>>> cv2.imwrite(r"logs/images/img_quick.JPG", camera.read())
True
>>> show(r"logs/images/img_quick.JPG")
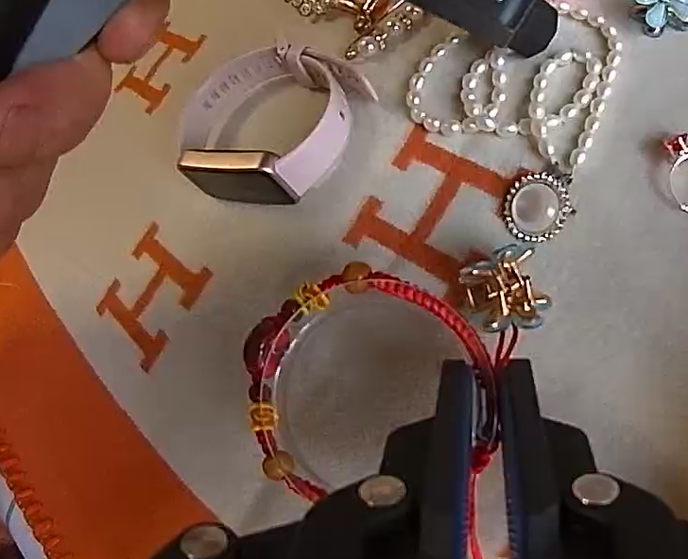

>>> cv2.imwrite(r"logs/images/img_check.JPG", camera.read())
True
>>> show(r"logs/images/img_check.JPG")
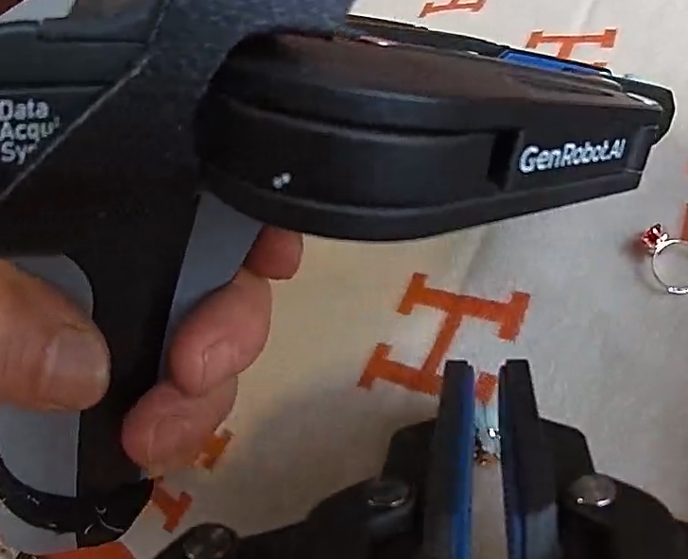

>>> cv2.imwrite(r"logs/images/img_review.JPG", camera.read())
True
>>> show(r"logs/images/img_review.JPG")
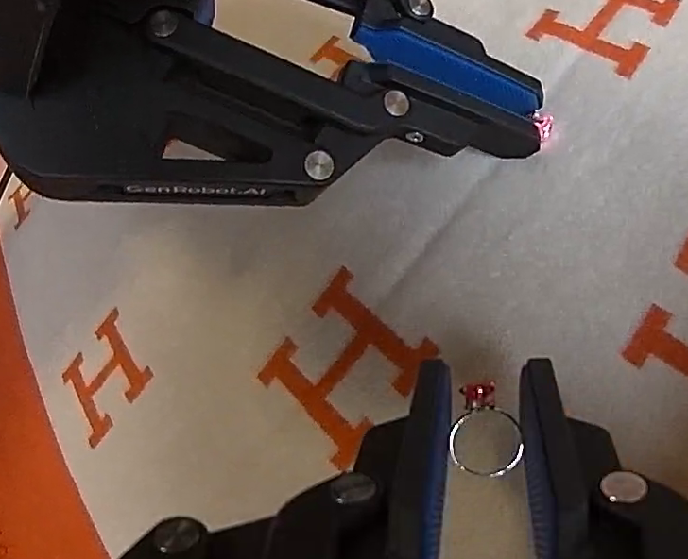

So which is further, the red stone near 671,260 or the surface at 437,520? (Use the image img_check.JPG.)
red stone near 671,260
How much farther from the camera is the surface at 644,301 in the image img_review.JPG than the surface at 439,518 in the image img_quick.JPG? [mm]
55
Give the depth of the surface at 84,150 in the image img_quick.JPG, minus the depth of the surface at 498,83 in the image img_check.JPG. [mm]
196
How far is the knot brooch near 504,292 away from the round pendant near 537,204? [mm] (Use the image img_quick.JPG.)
29
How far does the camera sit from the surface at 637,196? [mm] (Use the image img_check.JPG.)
168
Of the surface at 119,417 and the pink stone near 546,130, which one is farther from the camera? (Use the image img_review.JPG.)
surface at 119,417
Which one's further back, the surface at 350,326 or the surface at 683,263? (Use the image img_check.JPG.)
surface at 350,326
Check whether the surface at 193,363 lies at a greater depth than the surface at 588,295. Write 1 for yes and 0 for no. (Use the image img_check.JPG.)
0
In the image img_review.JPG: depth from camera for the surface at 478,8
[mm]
204
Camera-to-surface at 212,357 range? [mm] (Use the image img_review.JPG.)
195
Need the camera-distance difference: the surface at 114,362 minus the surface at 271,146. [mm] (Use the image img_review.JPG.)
93
